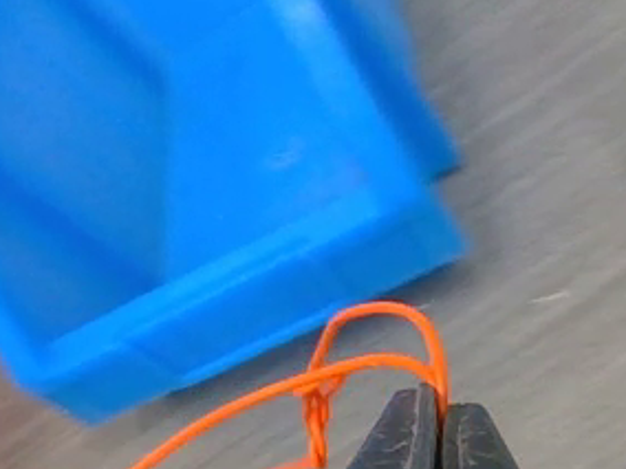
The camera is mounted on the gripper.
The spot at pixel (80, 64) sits 43.4 cm from the camera.
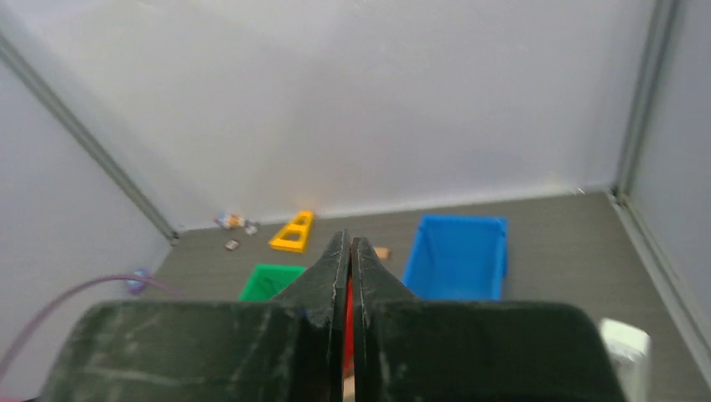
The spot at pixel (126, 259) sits 97.0 cm from the camera.
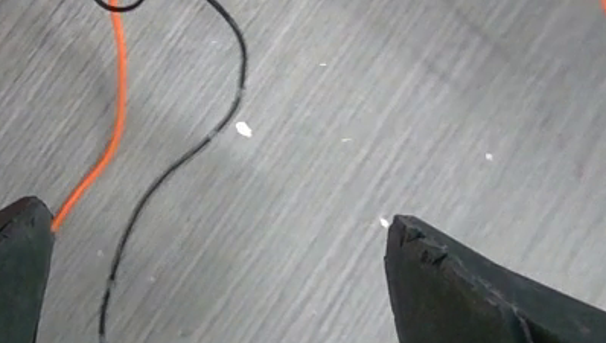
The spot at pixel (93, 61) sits 19.9 cm from the camera.
